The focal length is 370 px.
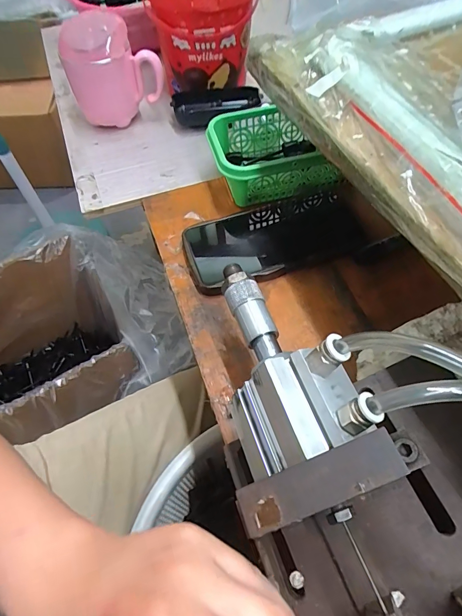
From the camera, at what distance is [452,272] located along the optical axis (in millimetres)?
168

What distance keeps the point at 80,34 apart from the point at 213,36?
0.461ft

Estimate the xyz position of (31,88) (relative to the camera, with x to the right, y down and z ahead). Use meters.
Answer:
(-0.623, -0.688, 1.145)

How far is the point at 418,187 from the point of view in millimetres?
186

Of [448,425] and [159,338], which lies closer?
[448,425]

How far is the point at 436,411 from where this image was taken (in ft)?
0.70

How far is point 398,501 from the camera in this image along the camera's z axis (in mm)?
198

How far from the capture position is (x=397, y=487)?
0.658 feet

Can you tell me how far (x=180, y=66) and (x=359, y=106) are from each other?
0.979 ft

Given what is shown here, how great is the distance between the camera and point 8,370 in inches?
33.71

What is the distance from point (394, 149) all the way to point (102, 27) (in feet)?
1.11

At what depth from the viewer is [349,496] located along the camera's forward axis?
0.15 metres

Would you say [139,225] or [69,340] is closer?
[69,340]

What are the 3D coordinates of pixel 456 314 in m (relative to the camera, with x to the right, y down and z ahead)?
(0.149, 0.004, 0.241)

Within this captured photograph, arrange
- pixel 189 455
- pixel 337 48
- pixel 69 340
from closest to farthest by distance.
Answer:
pixel 337 48
pixel 189 455
pixel 69 340

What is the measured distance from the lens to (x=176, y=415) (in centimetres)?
43.7

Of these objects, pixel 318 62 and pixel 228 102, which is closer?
pixel 318 62

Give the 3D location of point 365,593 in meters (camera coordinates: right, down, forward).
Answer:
(0.068, 0.144, 0.185)

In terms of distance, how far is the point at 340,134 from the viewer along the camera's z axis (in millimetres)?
224

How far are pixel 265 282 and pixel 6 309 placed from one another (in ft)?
2.11

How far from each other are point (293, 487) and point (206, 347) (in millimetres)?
157

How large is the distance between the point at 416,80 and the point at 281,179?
13.8 cm

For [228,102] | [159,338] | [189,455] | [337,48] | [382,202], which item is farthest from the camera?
[159,338]
